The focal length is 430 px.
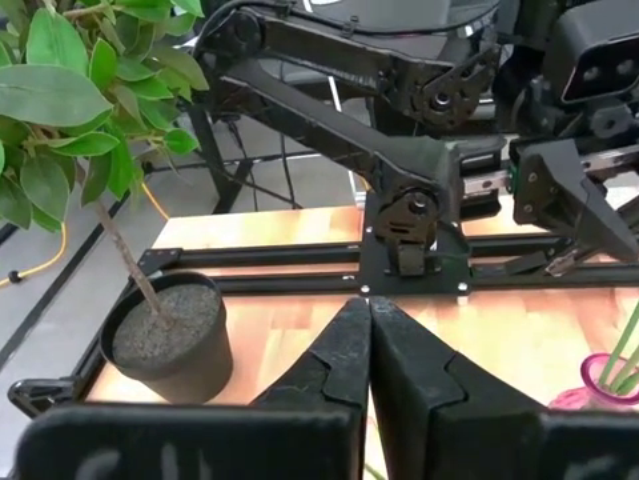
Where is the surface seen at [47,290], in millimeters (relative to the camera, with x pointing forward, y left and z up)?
(2013, 1297, -238)

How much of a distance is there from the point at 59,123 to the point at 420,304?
40.6 centimetres

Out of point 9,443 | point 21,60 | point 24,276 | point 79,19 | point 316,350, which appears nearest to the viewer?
point 316,350

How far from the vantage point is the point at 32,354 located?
1706 millimetres

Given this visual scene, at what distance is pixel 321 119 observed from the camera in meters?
0.42

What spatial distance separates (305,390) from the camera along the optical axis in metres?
0.06

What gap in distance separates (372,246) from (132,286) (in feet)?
0.95

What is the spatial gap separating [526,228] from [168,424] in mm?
584

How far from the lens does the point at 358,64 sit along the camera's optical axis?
1.234 feet

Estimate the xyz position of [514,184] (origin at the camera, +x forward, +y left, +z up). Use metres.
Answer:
(0.283, -0.128, 0.036)

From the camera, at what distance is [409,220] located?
1.403 feet

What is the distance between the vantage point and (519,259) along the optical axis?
0.48 metres

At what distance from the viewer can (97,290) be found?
1.94 metres

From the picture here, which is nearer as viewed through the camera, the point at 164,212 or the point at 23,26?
the point at 23,26

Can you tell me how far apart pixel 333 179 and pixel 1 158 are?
206.7 cm

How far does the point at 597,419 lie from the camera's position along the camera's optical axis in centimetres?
3.4

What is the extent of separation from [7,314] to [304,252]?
1985 mm

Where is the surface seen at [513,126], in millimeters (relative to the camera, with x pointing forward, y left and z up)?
(329, -147, 86)

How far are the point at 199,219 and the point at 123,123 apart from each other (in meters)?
0.48

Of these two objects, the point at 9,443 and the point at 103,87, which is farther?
the point at 9,443

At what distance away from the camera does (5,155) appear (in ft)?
0.62

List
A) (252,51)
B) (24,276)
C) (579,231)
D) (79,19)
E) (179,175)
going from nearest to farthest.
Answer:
1. (79,19)
2. (579,231)
3. (252,51)
4. (24,276)
5. (179,175)
